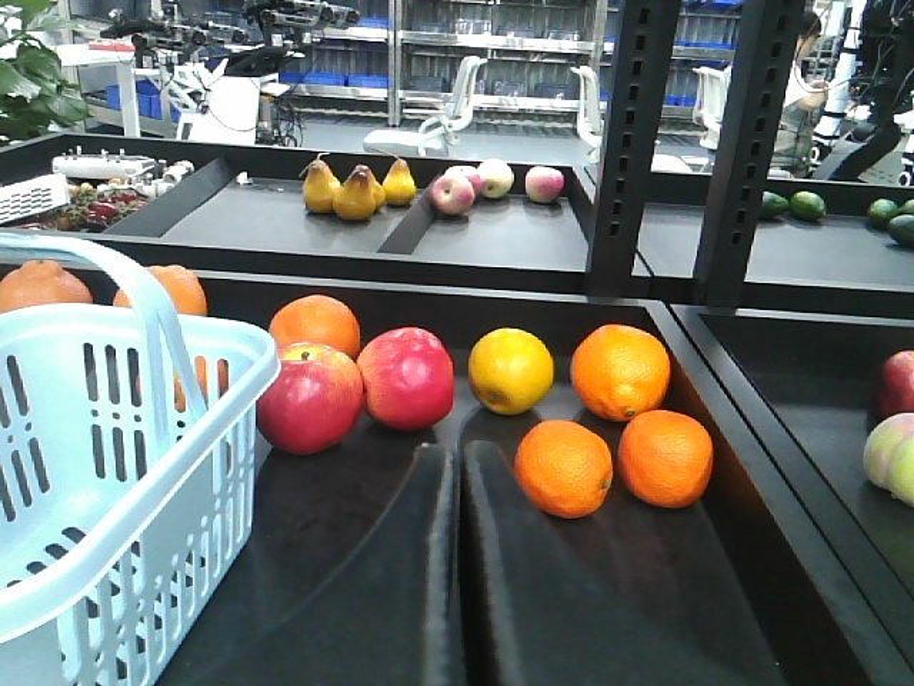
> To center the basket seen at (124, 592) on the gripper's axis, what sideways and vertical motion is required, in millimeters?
left 143 millimeters, then down 151 millimeters
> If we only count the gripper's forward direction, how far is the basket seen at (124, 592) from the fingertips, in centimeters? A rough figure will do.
15 centimeters
